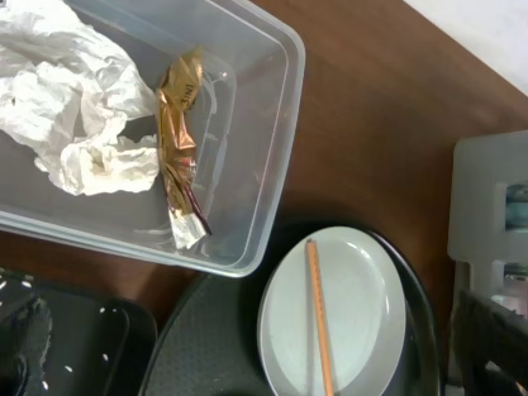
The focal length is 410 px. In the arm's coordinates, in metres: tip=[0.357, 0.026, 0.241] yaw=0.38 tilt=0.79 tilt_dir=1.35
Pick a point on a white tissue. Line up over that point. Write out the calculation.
White tissue: at (32, 68)
Where the gripper would land: (85, 261)
Gap right in the picture: about -0.049 m
Gap up in the picture: about 0.124 m
Picture right, in the arm's axes = (cos(yaw), sin(yaw)) = (cos(0.38), sin(0.38)) = (0.929, 0.371)
Picture up, in the arm's axes = (-sin(yaw), cos(yaw)) = (-0.371, 0.929)
Move = gap right * picture right + gap up * picture up = -0.049 * (0.929, 0.371) + 0.124 * (-0.371, 0.929) = (-0.092, 0.097) m
Target = tip + move = (0.357, 0.026) + (-0.092, 0.097) = (0.265, 0.123) m
Length of the move = sqrt((-0.092)^2 + 0.097^2) = 0.134 m
Lined up before the move (within 0.02 m)? 0.134 >= 0.02, so no
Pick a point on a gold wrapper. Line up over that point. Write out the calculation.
Gold wrapper: at (179, 90)
Where the gripper would land: (85, 261)
Gap right in the picture: about 0.055 m
Gap up in the picture: about 0.134 m
Picture right, in the arm's axes = (cos(yaw), sin(yaw)) = (cos(0.38), sin(0.38)) = (0.929, 0.371)
Picture up, in the arm's axes = (-sin(yaw), cos(yaw)) = (-0.371, 0.929)
Move = gap right * picture right + gap up * picture up = 0.055 * (0.929, 0.371) + 0.134 * (-0.371, 0.929) = (0.001, 0.145) m
Target = tip + move = (0.357, 0.026) + (0.001, 0.145) = (0.358, 0.171) m
Length of the move = sqrt(0.001^2 + 0.145^2) = 0.145 m
Lined up before the move (within 0.02 m)? 0.145 >= 0.02, so no
